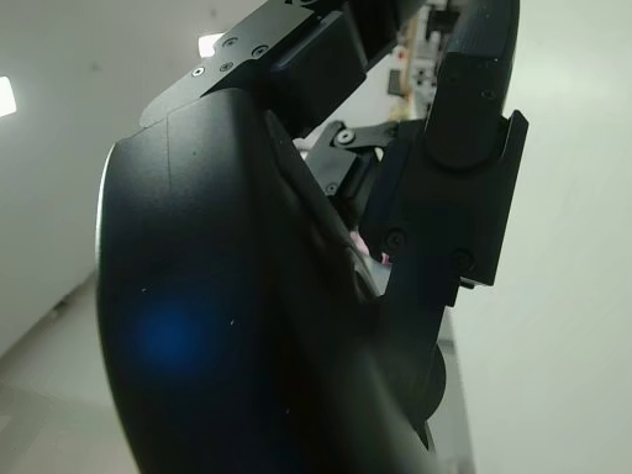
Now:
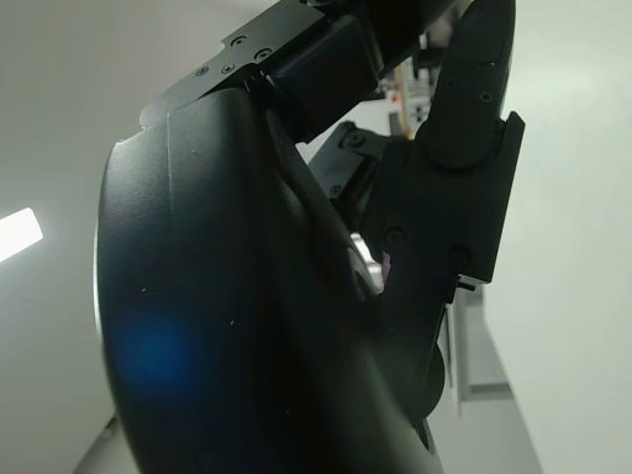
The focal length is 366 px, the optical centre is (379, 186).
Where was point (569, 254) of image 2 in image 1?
[547, 226]
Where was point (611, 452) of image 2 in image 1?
[538, 396]
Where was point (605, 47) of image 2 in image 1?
out of view
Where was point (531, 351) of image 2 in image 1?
[485, 307]
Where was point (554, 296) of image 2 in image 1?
[522, 262]
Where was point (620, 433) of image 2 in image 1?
[551, 381]
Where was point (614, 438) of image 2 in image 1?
[544, 385]
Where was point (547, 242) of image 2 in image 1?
[529, 213]
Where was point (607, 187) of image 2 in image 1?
[603, 169]
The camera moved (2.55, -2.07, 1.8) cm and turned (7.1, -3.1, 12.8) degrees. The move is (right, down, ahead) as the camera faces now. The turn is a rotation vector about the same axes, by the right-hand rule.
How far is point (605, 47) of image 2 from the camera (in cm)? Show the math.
In image 1: out of view, so can't triangulate
Depth ~ 26.4 cm
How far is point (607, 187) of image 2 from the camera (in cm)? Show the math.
In image 1: (603, 169)
Lens distortion: small
Without the rotation = (603, 169) rotated by (-7.1, 3.1, -12.8) degrees = (625, 161)
Parallax in y = 161 - 187 = -26 px
Pixels from centre = 161 - 186 = -25 px
Depth = (focal length * move down - pixels from centre * move ahead) / parallax = (366 * (-2.07) - (-25) * 1.8) / (-26) = (-757.62 - (-45)) / (-26) = -712.62 / (-26) = 27.4 cm
